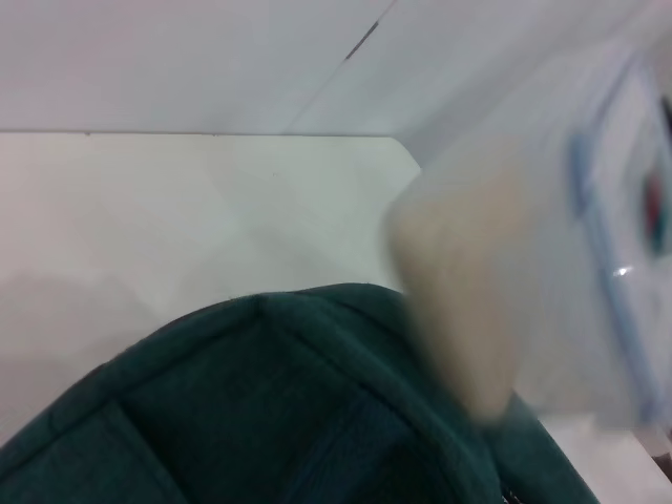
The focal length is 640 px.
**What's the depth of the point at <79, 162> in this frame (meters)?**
0.438 meters.

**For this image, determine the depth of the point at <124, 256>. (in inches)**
16.3 inches.

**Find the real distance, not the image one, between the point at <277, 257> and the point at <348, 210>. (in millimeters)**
153 millimeters.

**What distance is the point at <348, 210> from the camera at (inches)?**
25.8 inches.

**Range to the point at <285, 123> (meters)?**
0.631 meters.

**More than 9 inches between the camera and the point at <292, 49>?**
Yep.

